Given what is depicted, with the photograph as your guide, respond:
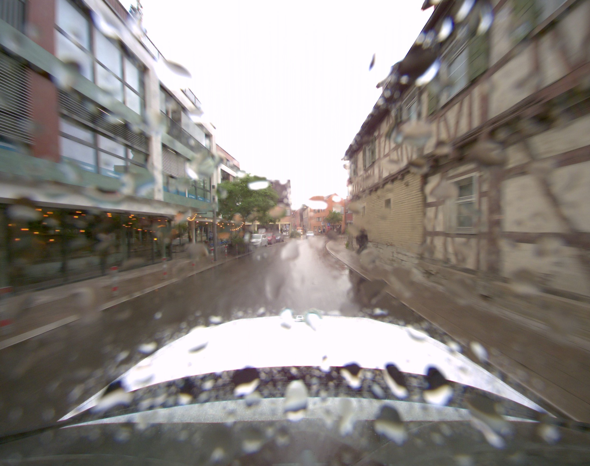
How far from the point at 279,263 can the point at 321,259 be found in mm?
2684

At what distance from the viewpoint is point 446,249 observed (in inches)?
228

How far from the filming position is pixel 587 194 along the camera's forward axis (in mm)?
2908

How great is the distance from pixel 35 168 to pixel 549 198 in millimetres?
10496

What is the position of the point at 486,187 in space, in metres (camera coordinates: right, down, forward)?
(3.83, -0.90, 4.51)

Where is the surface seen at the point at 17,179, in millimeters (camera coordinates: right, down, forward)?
(-6748, -1230, 5295)

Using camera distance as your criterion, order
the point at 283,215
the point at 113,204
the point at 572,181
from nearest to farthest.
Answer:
the point at 572,181 < the point at 113,204 < the point at 283,215

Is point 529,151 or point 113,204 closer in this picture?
point 529,151

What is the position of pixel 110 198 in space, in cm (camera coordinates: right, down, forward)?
(-670, -117, 786)

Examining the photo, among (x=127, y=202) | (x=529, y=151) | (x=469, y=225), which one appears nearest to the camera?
(x=529, y=151)

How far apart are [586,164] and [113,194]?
11.7 meters

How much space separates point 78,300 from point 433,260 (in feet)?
30.6

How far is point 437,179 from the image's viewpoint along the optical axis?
6160 millimetres

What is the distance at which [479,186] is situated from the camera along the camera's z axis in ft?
15.5

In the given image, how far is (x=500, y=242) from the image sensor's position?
4.17m

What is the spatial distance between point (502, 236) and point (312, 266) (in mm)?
6679

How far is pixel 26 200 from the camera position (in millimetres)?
5470

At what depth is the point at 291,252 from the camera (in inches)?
644

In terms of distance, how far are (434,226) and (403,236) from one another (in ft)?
6.10

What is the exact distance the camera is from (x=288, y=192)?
54032 millimetres

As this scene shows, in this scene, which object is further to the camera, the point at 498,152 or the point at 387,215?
the point at 387,215

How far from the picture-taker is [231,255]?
1464 cm

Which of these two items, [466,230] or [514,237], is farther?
[466,230]
